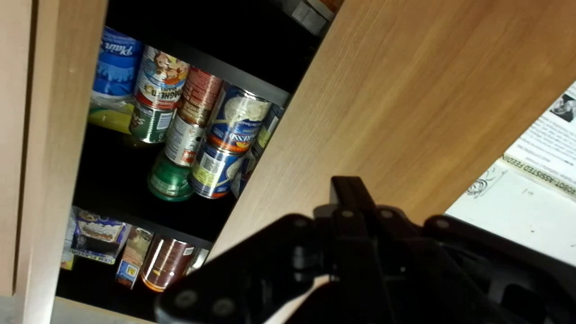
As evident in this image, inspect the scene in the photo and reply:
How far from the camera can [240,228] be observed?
57.1 centimetres

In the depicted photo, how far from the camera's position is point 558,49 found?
40.8cm

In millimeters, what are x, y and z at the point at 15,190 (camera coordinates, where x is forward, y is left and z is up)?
(542, 446, -47)

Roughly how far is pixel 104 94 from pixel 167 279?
15.12 inches

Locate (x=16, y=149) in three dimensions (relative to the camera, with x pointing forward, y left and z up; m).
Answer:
(0.499, 0.410, 0.020)

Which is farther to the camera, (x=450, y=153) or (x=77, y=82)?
(x=450, y=153)

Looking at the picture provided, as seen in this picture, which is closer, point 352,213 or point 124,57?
point 352,213

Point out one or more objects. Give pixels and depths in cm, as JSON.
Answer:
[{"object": "green can", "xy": [170, 180], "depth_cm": 58.8}, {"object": "blue can", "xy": [238, 118], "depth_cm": 49.1}, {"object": "white-labelled can", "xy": [162, 78], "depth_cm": 50.1}, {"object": "wooden cupboard door", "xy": [386, 99], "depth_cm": 44.8}, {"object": "brown can", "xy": [166, 261], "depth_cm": 65.3}]

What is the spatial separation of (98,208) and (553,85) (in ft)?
2.35

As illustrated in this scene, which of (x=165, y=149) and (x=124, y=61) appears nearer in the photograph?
(x=124, y=61)

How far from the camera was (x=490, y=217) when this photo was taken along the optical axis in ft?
3.40

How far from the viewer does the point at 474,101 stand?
44.8cm

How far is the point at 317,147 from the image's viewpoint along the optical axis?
489mm

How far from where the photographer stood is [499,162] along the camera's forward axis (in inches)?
36.69

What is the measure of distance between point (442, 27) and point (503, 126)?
0.18 m

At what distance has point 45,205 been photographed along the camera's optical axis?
0.664 feet

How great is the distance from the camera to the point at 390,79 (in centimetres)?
43.3

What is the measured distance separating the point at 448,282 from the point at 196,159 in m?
0.51
